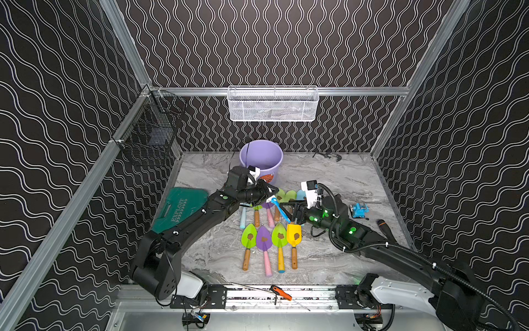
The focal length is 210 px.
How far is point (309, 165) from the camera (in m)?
1.174
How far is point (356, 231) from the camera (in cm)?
58.3
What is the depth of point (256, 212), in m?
0.971
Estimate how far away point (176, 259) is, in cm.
43.0
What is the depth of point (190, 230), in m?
0.493
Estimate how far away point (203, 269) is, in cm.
82.9
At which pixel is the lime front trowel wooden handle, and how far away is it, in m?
(249, 236), 0.905 m
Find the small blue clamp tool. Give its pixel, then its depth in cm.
(359, 209), 92.8 cm
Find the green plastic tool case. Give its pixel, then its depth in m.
(180, 199), 0.969 m
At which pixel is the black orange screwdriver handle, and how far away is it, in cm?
(383, 227), 90.9 cm
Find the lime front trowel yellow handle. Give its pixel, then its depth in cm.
(279, 235), 90.7 cm
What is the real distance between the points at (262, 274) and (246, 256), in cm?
9.2
